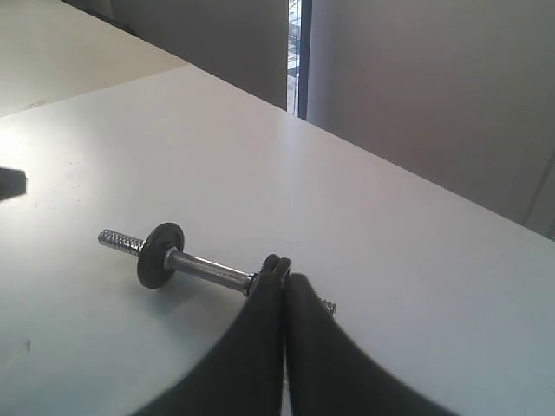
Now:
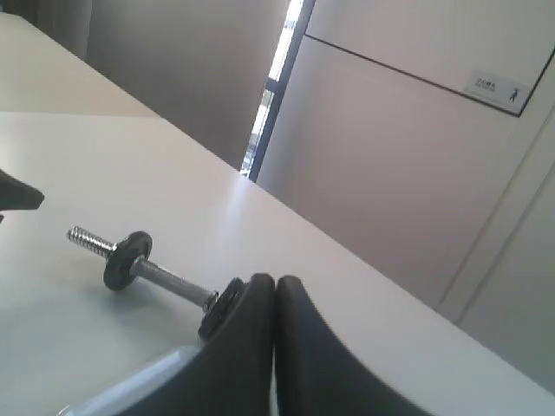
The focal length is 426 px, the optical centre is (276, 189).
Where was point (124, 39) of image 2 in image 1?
out of view
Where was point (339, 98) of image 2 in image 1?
out of view
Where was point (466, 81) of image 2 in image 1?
out of view
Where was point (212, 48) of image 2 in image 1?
out of view
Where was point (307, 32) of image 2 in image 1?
out of view
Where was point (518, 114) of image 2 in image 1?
out of view
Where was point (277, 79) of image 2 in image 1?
out of view
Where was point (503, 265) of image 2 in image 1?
out of view
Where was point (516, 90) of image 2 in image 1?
out of view
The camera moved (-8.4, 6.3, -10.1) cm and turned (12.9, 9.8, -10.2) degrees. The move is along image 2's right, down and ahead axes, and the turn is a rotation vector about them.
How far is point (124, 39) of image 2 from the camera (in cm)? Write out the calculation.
In image 1: out of view, so can't triangulate
Depth ≈ 248.8 cm
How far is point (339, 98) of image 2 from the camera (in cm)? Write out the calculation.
In image 1: out of view, so can't triangulate
Depth ≈ 171.0 cm
